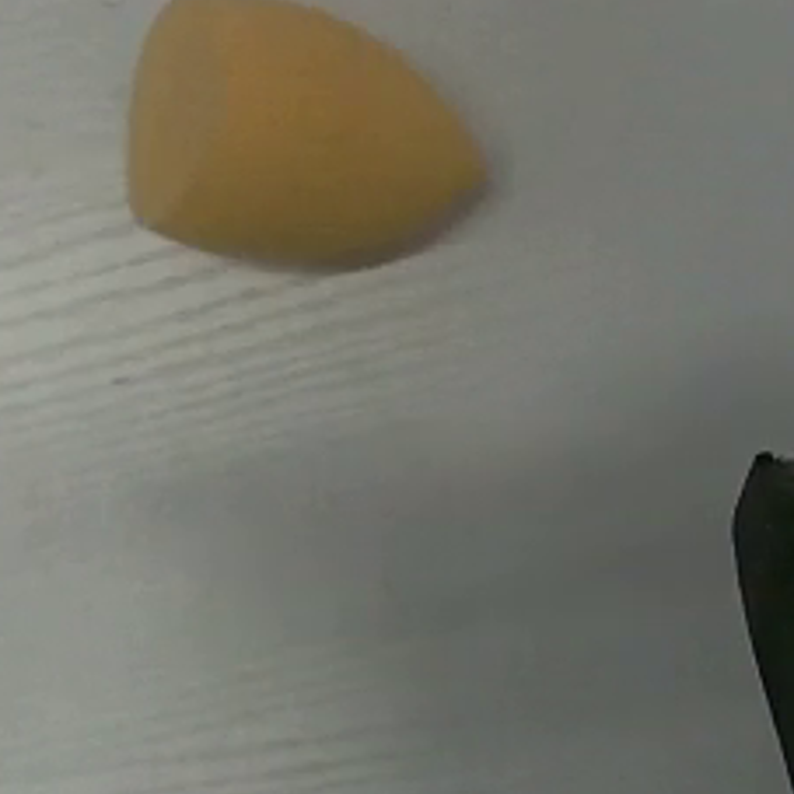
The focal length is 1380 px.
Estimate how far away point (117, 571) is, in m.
0.23
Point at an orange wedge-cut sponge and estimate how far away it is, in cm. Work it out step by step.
Location: (288, 134)
Opposite edges: (131, 110), (480, 160)
Size in the image = √((480 − 131)² + (160 − 110)²) = 353 px
Actual size ≈ 5.4 cm
Distance = focal length × actual size / size in the image = 1380 × 5.4 / 353 = 21.1 cm
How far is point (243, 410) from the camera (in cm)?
22.9
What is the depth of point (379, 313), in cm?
22.8
